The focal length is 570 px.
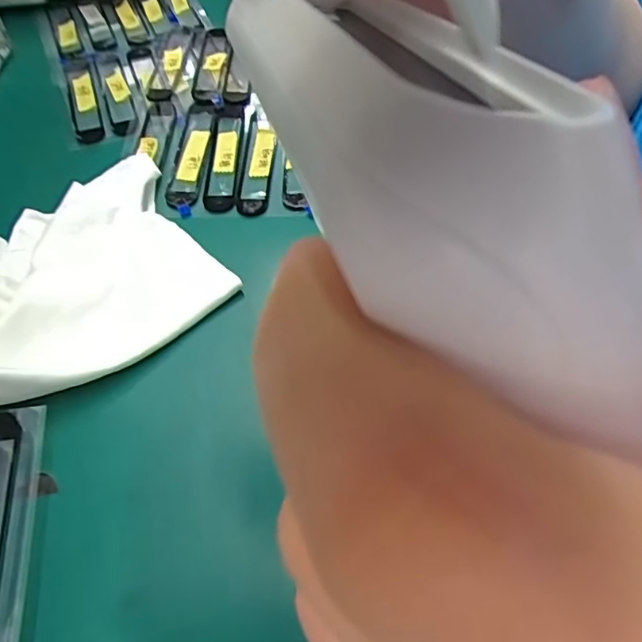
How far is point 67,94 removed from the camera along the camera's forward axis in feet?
1.07

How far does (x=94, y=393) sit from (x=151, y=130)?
6.27 inches

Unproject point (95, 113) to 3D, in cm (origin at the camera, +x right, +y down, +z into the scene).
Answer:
(-12.3, -11.4, 31.7)

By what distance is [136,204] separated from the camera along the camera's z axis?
0.879 feet

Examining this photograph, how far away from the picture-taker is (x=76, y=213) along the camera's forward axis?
0.876 ft

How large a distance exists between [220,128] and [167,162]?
0.04m

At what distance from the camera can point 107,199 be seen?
273 mm

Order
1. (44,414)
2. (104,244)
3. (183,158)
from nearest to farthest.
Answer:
(44,414)
(104,244)
(183,158)

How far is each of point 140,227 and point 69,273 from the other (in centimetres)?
3.8

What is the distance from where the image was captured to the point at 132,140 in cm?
30.9

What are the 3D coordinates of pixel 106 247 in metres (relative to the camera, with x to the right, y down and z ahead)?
(-0.094, -0.032, 0.252)

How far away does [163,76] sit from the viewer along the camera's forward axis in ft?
1.10

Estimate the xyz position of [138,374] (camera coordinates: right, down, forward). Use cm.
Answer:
(-7.1, 2.1, 22.3)

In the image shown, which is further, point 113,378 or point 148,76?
point 148,76

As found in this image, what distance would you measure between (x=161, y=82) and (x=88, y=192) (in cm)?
9.1

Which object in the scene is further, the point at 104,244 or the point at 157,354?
the point at 104,244

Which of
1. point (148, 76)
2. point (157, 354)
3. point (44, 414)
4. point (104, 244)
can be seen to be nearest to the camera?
point (44, 414)

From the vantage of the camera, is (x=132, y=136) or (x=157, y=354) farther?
(x=132, y=136)

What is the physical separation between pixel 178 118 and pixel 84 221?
8.8cm

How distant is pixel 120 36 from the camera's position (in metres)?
0.38

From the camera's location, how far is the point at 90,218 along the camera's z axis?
0.27m

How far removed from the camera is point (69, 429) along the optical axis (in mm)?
208

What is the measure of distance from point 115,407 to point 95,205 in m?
0.11
